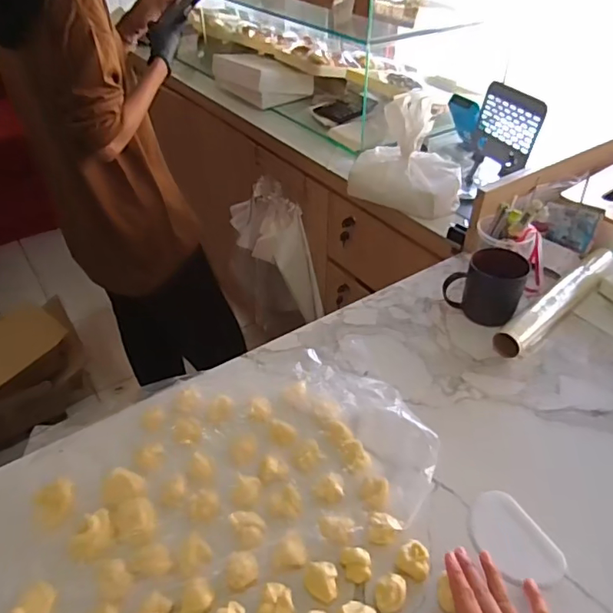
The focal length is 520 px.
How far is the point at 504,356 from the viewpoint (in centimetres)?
71.6

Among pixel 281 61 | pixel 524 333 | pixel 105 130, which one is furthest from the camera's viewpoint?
pixel 281 61

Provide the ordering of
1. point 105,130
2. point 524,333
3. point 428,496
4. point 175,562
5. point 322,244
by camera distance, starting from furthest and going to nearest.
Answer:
point 322,244
point 105,130
point 524,333
point 428,496
point 175,562

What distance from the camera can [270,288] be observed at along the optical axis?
143.7cm

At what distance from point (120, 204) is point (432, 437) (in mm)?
768

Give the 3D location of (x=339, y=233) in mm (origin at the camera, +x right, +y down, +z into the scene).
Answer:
(80, -174, 1238)

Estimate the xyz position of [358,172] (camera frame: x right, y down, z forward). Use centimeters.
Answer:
(10.5, -27.1, 104.5)

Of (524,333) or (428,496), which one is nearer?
(428,496)

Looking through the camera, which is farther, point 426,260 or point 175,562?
point 426,260

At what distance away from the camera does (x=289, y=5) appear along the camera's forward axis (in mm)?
2331

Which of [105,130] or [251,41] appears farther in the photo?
[251,41]

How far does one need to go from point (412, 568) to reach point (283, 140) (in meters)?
1.074

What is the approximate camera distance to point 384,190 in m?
1.019

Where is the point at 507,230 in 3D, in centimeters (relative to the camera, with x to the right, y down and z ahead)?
(32.2, -12.1, 83.0)

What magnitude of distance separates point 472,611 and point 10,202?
6.791ft

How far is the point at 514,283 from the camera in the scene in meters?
0.721

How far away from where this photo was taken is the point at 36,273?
2053 millimetres

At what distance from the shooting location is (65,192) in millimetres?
1023

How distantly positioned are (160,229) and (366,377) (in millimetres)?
602

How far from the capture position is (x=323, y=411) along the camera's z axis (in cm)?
62.4

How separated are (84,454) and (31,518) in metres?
0.082

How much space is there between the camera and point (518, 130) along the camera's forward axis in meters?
0.995

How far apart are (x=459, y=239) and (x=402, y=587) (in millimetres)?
633
